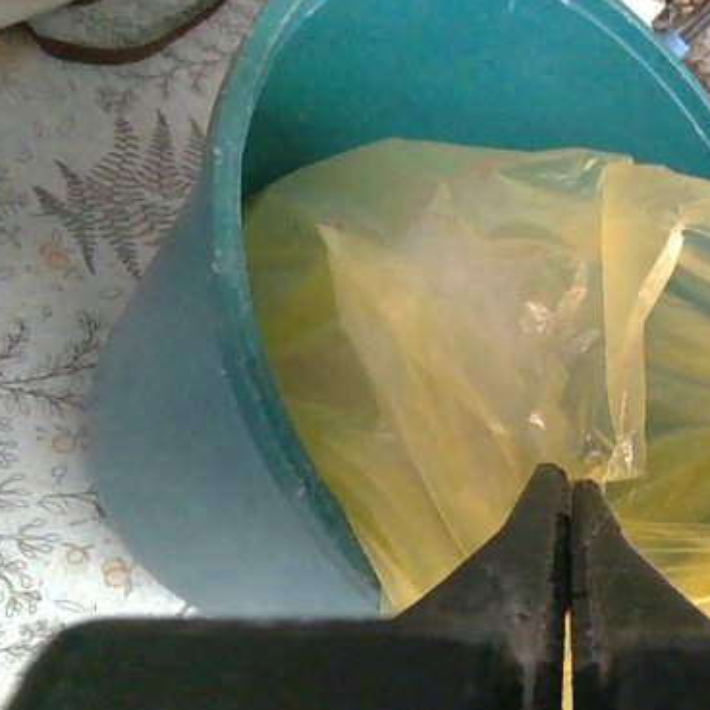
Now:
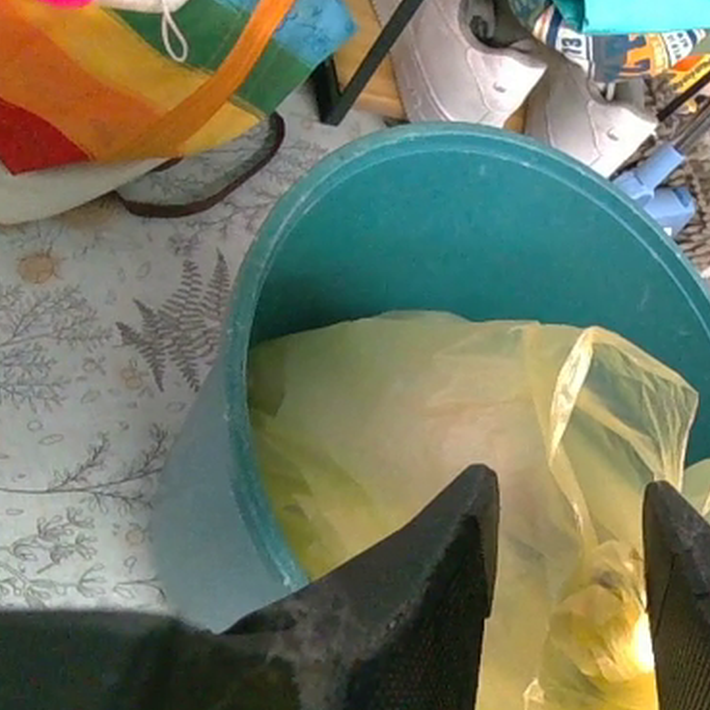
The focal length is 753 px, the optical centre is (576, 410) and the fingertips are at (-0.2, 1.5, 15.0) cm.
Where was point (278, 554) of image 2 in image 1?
[290, 454]
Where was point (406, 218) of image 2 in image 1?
[419, 42]
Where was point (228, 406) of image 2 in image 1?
[220, 253]
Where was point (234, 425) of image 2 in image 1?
[228, 279]
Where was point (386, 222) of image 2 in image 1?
[397, 44]
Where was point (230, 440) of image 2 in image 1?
[222, 300]
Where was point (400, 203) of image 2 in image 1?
[414, 23]
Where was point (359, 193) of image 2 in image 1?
[371, 3]
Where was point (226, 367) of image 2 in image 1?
[215, 200]
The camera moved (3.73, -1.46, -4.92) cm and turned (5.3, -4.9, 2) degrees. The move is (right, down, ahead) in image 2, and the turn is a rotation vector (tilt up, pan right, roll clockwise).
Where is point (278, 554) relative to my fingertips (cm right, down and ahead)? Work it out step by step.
Same point in image 1: (290, 454)
Lens distortion: small
With the camera's turn undone = (290, 454) rotated by (-5.3, 4.9, -2) degrees = (362, 531)
Shift in x = 362 − 278 = 84 px
Pixels from centre = 362 − 576 = -214 px
Depth = (focal length × move right − pixels from centre × move ahead) ÷ shift = (753 × 3.73 − (-214) × (-4.92)) ÷ 84 = (2808.69 − 1052.88) ÷ 84 = 1755.81 ÷ 84 = 20.9 cm
Right of the camera = (x − centre x) × depth ÷ focal length = (278 − 576) × 20.9 ÷ 753 = -8.3 cm
Down from the camera = (y − centre y) × depth ÷ focal length = (554 − 410) × 20.9 ÷ 753 = 4.0 cm
From the fingertips = (right, down, depth) − fingertips = (-8.3, 4.0, 20.9) − (-0.2, 1.5, 15.0) = (-8.1, 2.5, 5.9) cm
Is that point where the fingertips would close? no
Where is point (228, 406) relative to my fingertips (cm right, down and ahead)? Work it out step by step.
Same point in image 1: (220, 253)
Lens distortion: small
With the camera's turn undone = (220, 253) rotated by (-5.3, 4.9, -2) degrees = (296, 340)
Shift in x = 296 − 228 = 68 px
Pixels from centre = 296 − 576 = -280 px
Depth = (focal length × move right − pixels from centre × move ahead) ÷ shift = (753 × 3.73 − (-280) × (-4.92)) ÷ 68 = (2808.69 − 1377.6) ÷ 68 = 1431.09 ÷ 68 = 21.0 cm
Right of the camera = (x − centre x) × depth ÷ focal length = (228 − 576) × 21.0 ÷ 753 = -9.7 cm
Down from the camera = (y − centre y) × depth ÷ focal length = (406 − 410) × 21.0 ÷ 753 = -0.1 cm
From the fingertips = (right, down, depth) − fingertips = (-9.7, -0.1, 21.0) − (-0.2, 1.5, 15.0) = (-9.5, -1.6, 6.0) cm
Is that point where the fingertips would close? no
